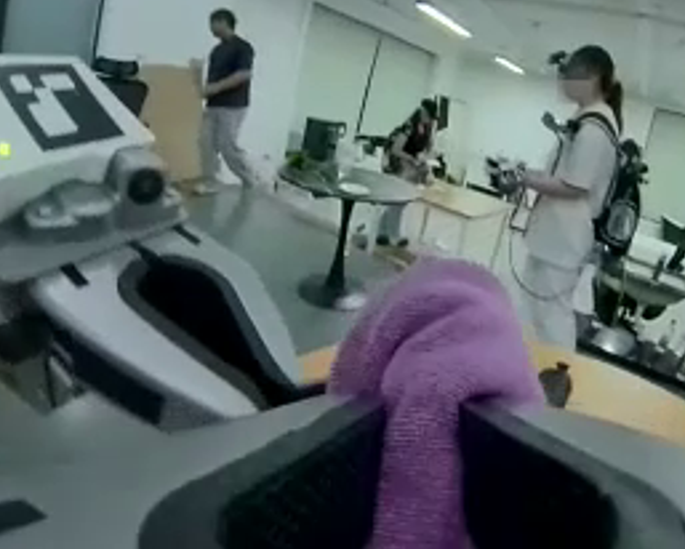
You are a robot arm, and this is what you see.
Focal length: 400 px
1. Identify the one closer to the camera: the purple cloth located at (433, 337) or the spot at pixel (406, 190).
the purple cloth located at (433, 337)
2. From where the camera sits, does the spot at pixel (345, 27) lie nearer than the spot at pixel (123, 361)? Reply YES or NO.
NO
3. Roughly how much farther back than the spot at pixel (321, 262) is the spot at pixel (270, 193) in meters? Round it.
1.5 m
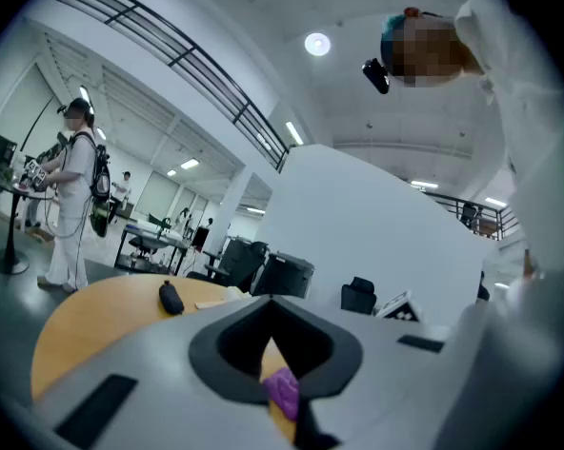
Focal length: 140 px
4. Identify the one closer to the camera: the spot at pixel (367, 174) or the spot at pixel (342, 146).
the spot at pixel (367, 174)
5. From where the camera sits, does the spot at pixel (216, 192) lie nearer than the spot at pixel (230, 244)? Reply YES or NO.
NO
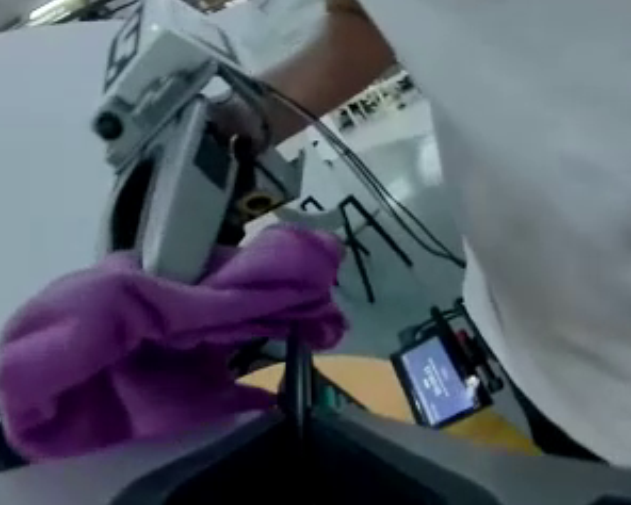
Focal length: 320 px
6. Identify the one closer to the camera: the spot at pixel (82, 148) or the spot at pixel (141, 64).
the spot at pixel (141, 64)
7. From where the camera sits, does the spot at pixel (103, 175) lie nearer than the spot at pixel (197, 43)? Reply YES or NO.
NO
